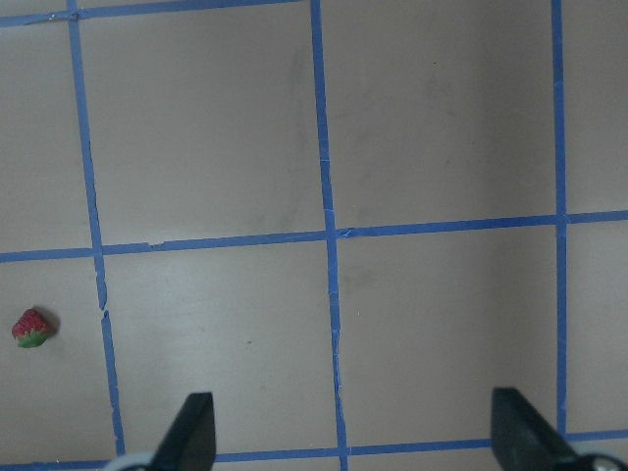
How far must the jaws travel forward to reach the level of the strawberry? ~11.4 in
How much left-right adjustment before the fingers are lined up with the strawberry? left by 11.9 in
